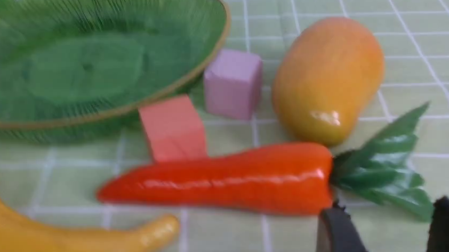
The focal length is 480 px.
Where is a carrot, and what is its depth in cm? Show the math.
Location: (275, 179)
Opposite edges: (122, 174), (404, 162)
Apparent span = sqrt((404 - 122)^2 + (174 - 162)^2) = 282 px
Real span ≈ 16.2 cm
Distance from the camera = focal length * real span / apparent span = 480 * 16.2 / 282 = 27.6 cm
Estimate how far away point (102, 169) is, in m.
0.320
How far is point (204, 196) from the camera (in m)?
0.283
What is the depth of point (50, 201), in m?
0.302
